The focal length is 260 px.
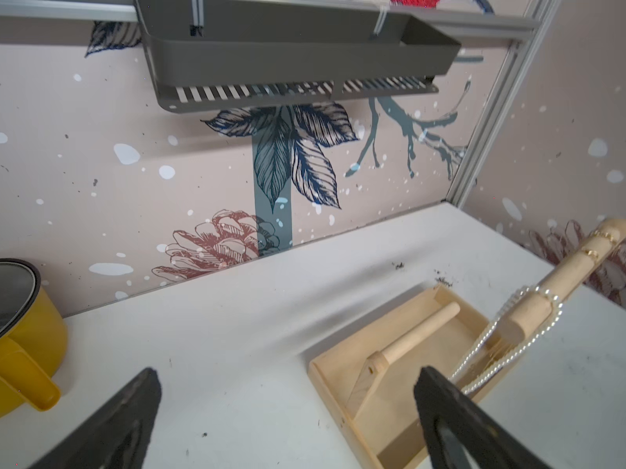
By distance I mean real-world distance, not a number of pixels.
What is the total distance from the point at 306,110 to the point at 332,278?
1.031 feet

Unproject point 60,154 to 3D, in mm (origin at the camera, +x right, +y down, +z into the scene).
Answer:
(-347, -102, 326)

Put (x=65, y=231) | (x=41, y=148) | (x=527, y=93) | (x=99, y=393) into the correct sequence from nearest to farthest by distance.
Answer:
1. (x=41, y=148)
2. (x=99, y=393)
3. (x=65, y=231)
4. (x=527, y=93)

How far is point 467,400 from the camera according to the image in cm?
8.2

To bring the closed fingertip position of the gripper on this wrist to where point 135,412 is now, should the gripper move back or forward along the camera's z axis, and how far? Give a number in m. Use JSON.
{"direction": "back", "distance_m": 0.019}

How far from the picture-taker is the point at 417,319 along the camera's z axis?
500 mm

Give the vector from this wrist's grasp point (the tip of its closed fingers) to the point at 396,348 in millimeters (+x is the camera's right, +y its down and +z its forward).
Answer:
(94, 61, 189)

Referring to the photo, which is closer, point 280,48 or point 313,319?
point 280,48

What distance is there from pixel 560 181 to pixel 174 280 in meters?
0.888

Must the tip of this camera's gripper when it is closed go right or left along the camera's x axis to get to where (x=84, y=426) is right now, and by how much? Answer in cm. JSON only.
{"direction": "left", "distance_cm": 4.9}

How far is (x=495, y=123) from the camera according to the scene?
0.743 meters

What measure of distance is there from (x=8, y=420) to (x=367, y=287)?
1.851 ft

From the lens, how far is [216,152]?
0.443 meters

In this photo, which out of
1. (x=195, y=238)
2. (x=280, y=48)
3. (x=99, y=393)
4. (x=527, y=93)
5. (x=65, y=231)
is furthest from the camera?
(x=527, y=93)

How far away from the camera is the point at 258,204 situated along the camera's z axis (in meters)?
0.543

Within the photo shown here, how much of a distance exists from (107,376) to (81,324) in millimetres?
112

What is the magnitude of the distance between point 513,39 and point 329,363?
31.10 inches

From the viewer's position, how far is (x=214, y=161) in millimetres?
448

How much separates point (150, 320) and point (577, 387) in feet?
2.235

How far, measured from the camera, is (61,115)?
0.307 m

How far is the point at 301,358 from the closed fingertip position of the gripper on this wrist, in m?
0.348

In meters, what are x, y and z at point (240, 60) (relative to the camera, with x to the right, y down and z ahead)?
(-0.070, -0.155, 0.241)

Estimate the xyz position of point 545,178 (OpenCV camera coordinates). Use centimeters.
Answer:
(55.1, -12.7, 69.1)

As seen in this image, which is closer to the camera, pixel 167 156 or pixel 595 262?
pixel 595 262

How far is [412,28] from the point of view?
16.93 inches

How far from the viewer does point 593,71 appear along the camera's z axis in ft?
1.904

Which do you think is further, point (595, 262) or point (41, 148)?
point (41, 148)
